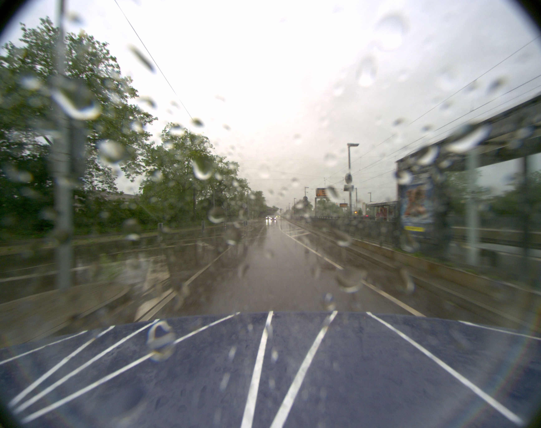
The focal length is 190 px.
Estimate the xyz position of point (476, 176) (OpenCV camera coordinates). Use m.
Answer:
(3.56, -0.70, 3.30)

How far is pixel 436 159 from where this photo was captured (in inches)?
163

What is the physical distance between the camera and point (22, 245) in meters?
11.5

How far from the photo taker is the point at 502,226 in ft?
42.8

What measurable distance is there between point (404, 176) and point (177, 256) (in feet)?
29.2

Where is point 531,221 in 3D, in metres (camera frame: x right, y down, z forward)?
(3.57, 0.07, 2.61)

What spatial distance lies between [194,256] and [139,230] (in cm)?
1769

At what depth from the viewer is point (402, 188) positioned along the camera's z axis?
5.17 meters

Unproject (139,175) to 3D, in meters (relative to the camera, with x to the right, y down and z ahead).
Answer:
(-12.70, -3.91, 18.33)

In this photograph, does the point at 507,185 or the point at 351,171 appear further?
the point at 507,185

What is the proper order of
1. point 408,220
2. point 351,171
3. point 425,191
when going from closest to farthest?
point 425,191
point 408,220
point 351,171

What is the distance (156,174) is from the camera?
89.3ft

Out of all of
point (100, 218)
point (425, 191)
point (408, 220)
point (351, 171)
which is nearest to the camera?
point (425, 191)

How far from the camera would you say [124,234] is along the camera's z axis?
1825 centimetres

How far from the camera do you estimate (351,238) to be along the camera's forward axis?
368 inches

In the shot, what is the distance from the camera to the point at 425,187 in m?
4.45

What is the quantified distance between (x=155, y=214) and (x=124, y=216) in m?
3.79

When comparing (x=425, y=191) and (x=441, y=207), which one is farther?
(x=425, y=191)

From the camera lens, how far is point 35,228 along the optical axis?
15354mm

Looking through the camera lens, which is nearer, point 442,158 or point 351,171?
point 442,158

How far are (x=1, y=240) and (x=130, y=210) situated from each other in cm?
965

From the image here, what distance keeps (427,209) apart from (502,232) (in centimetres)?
1162

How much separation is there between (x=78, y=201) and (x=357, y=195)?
244 ft
